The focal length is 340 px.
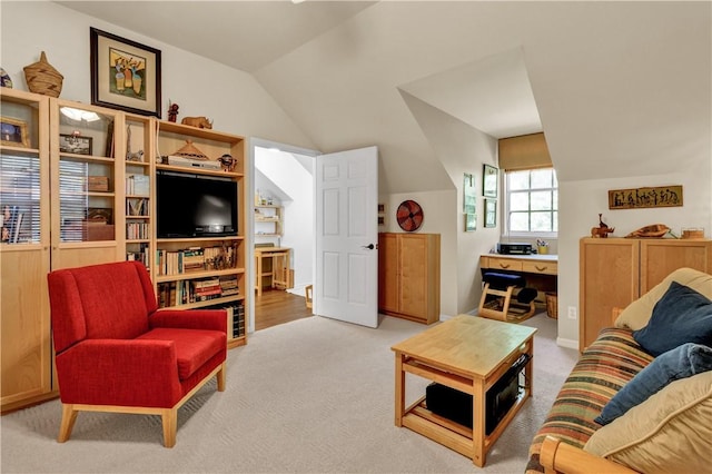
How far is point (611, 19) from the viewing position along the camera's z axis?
2.04m

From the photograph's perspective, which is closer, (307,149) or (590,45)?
(590,45)

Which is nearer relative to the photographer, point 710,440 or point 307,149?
point 710,440

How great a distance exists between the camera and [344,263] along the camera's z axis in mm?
4070

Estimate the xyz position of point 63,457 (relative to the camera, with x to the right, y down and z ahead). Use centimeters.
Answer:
(-142, 107, 167)

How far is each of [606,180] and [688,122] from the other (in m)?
0.67

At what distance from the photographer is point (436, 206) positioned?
161 inches

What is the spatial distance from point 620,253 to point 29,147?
4.32 meters

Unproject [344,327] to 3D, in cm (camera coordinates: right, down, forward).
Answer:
(-13, 101, 382)

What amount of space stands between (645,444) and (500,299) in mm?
3876

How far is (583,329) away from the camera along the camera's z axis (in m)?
2.97

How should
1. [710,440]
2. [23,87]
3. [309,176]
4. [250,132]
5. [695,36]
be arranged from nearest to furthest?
[710,440], [695,36], [23,87], [250,132], [309,176]

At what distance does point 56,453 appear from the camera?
1.70m

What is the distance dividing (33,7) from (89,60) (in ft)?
1.32

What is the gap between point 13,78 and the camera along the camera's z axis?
2.31m

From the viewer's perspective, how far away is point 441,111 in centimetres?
378

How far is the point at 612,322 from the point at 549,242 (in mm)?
2182

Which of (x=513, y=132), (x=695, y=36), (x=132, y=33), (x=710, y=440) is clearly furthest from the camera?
(x=513, y=132)

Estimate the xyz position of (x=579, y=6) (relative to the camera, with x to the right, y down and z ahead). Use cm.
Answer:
(133, -137, 204)

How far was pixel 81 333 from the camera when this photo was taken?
182 centimetres

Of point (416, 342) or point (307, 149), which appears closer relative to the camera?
point (416, 342)

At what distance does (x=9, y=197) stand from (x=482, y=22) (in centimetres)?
322

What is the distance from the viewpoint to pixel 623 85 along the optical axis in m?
2.38
